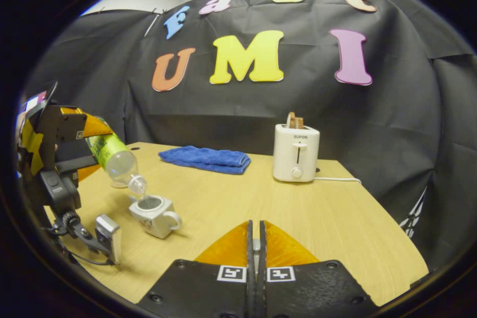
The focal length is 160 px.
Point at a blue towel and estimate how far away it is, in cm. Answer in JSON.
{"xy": [224, 161], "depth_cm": 55.0}
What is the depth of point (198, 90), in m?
0.719
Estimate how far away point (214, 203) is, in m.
0.336
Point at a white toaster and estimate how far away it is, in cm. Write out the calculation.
Location: (295, 141)
Endpoints: (273, 151), (317, 155)
Apparent size = √((317 − 273)² + (155 − 151)²) = 44 px
Actual size ≈ 12.5 cm
Depth = focal length × actual size / apparent size = 160 × 12.5 / 44 = 45.5 cm
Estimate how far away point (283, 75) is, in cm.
59.7
